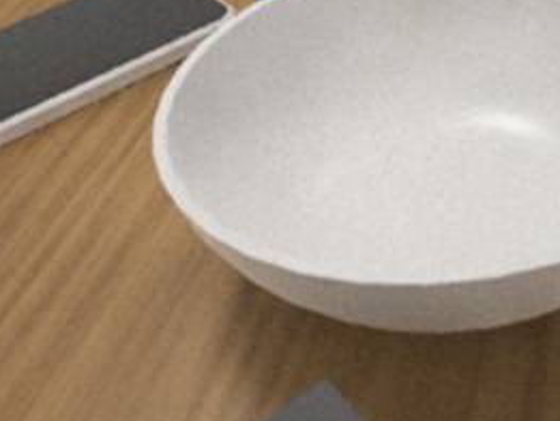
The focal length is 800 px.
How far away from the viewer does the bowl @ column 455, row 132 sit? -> Seen from the camera, the bowl @ column 455, row 132 lies at a depth of 233 millimetres.
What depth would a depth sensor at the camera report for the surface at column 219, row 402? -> In camera coordinates, the surface at column 219, row 402 has a depth of 184 millimetres.
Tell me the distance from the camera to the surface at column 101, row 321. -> The distance between the camera and the surface at column 101, row 321 comes out to 214 millimetres.
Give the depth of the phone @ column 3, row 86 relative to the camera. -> From where the picture was taken, the phone @ column 3, row 86 is about 305 millimetres away.
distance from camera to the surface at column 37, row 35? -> The estimated depth of the surface at column 37, row 35 from the camera is 332 millimetres.
